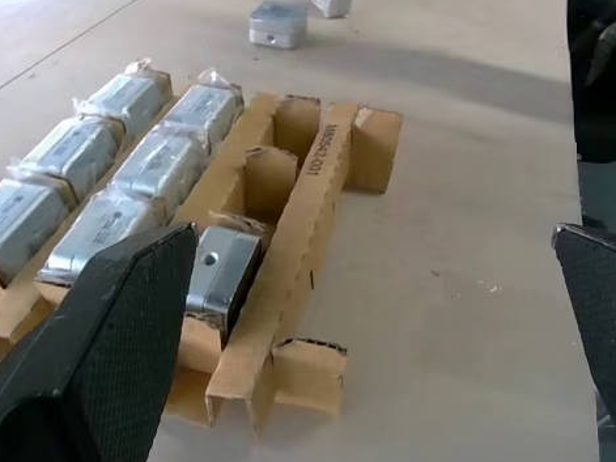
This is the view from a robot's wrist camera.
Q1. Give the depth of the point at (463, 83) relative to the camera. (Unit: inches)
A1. Looks like 14.7 inches.

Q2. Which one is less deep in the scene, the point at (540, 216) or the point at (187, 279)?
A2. Should be the point at (187, 279).

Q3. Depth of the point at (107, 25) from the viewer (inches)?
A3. About 16.2 inches from the camera.

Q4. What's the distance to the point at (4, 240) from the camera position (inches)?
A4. About 7.7 inches.

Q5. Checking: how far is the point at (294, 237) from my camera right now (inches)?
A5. About 8.3 inches.

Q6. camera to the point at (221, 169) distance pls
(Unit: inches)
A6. It's roughly 9.4 inches from the lens.

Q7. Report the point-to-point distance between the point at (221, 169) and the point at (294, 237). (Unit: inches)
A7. About 2.2 inches apart.

